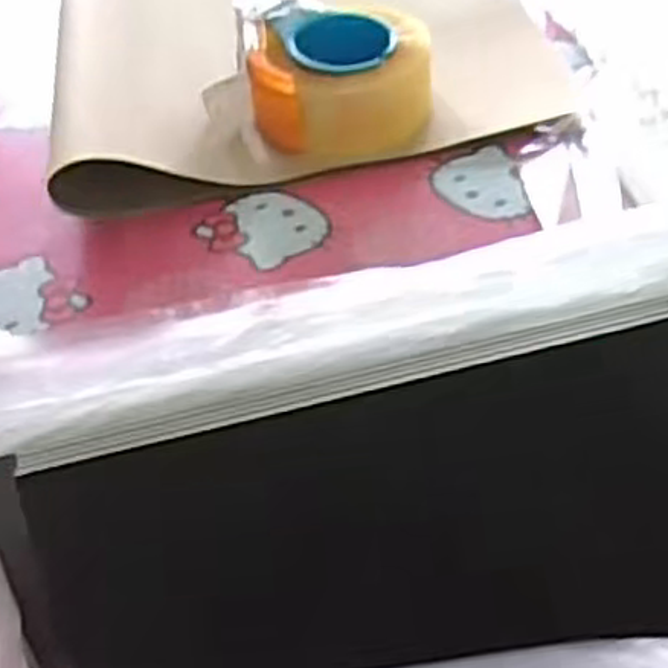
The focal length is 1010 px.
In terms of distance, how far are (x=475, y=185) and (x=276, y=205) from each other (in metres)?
0.133

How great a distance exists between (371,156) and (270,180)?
0.072 meters

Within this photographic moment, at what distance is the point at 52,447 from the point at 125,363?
0.035 meters

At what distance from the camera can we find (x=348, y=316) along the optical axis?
343 millimetres

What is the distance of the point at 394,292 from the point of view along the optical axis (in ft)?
1.154

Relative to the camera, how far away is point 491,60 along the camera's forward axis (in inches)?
30.24

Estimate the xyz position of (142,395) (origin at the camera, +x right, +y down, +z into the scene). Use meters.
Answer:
(-0.062, 0.020, 0.331)

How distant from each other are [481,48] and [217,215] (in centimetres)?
26.5

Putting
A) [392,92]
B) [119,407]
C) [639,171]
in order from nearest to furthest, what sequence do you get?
1. [119,407]
2. [639,171]
3. [392,92]

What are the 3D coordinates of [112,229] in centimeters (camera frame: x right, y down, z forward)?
(-15.0, -7.1, 68.5)

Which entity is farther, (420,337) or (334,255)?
(334,255)

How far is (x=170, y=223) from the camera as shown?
2.233ft

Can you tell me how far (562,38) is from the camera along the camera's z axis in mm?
781

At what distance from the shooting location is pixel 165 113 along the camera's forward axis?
0.723 m

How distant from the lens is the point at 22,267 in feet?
2.176

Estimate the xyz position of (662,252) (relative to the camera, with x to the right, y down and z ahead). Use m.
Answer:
(0.114, -0.028, 0.349)

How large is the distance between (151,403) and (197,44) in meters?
0.561

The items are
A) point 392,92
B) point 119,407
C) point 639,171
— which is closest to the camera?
point 119,407

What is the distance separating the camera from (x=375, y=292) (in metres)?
0.354

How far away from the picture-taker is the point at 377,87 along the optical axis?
27.20 inches

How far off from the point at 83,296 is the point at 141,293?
0.037 m

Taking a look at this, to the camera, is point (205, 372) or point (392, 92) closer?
point (205, 372)
